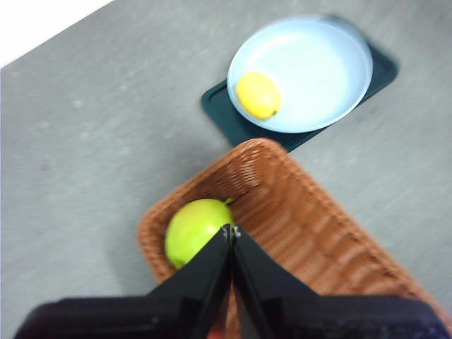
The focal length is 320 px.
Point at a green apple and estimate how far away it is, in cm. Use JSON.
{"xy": [192, 229], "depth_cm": 33.3}
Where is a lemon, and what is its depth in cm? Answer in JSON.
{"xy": [258, 95], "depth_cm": 44.1}
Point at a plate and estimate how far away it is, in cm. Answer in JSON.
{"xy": [318, 70], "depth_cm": 50.9}
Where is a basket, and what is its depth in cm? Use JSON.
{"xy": [296, 212], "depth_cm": 39.5}
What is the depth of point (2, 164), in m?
0.52
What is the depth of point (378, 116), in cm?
46.2
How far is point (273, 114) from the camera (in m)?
0.45
